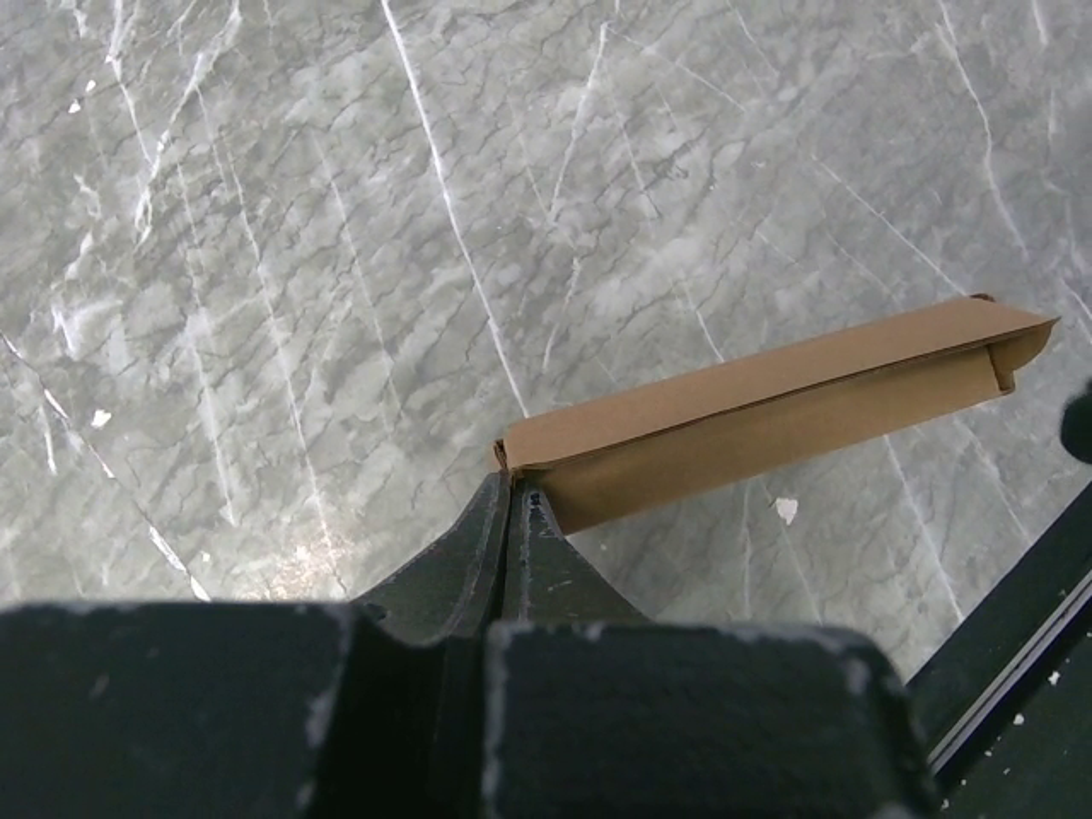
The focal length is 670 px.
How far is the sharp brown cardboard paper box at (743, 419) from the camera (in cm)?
15.6
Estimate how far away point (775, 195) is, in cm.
26.5
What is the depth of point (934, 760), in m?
0.232
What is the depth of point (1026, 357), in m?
0.158
